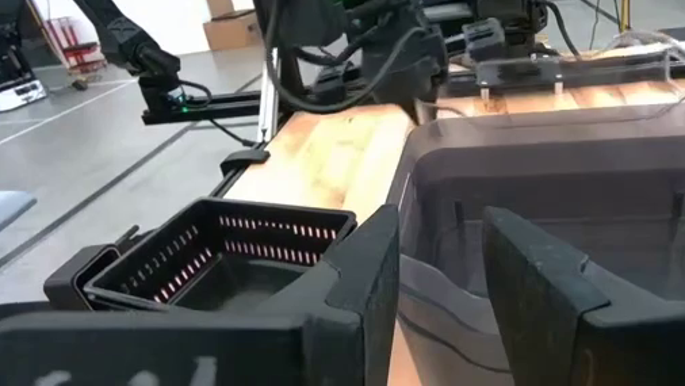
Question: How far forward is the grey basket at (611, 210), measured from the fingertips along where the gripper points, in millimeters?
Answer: 160 mm or so.

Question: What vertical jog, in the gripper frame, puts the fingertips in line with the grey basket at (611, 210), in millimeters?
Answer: It's 86 mm down in the gripper's frame.

